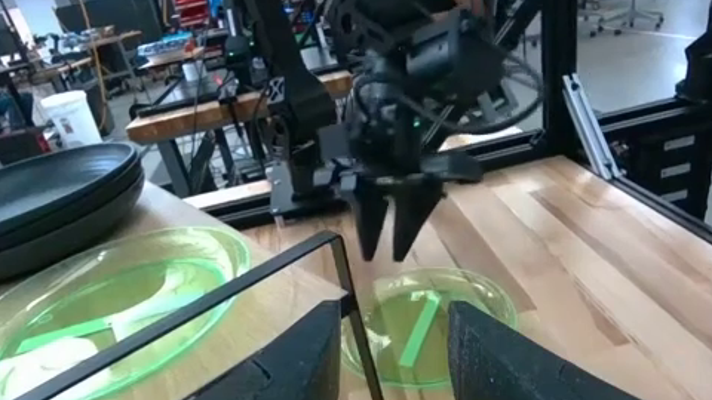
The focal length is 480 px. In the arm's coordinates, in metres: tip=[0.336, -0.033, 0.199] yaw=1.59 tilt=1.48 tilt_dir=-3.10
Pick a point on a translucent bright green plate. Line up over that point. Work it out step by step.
Translucent bright green plate: pixel (110, 289)
Where the gripper would land: below the picture
Gap right in the picture ≈ -0.167 m
Gap up in the picture ≈ 0.148 m
Picture right, in the arm's axes = (cos(yaw), sin(yaw)) = (cos(1.59), sin(1.59)) = (-0.019, 1.000)
Picture up, in the arm's axes = (-sin(yaw), cos(yaw)) = (-1.000, -0.019)
Move = gap right · picture right + gap up · picture up = -0.167 · (-0.019, 1.000) + 0.148 · (-1.000, -0.019) = (-0.145, -0.170) m
Target = tip + move = (0.336, -0.033) + (-0.145, -0.170) = (0.191, -0.203) m
Length of the move = √((-0.145)² + (-0.170)²) = 0.223 m
Lined up before the move (within 0.02 m)? 0.223 ≥ 0.02, so no
